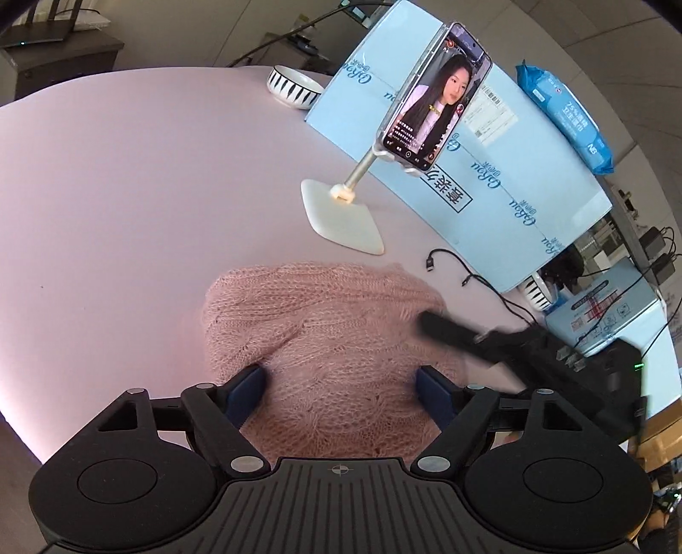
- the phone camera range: 24.5 cm
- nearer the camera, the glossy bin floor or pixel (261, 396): not in frame
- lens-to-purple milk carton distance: can't see any purple milk carton
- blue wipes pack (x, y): (563, 115)
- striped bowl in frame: yep
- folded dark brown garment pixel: not in view
